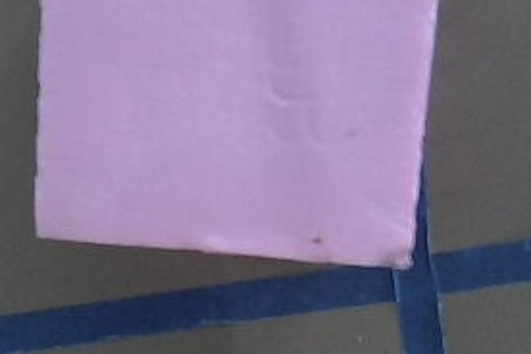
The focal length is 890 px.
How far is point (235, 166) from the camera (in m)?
0.145
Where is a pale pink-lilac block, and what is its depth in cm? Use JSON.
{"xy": [233, 89], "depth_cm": 14.3}
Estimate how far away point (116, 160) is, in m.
0.146
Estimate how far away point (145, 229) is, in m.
0.147
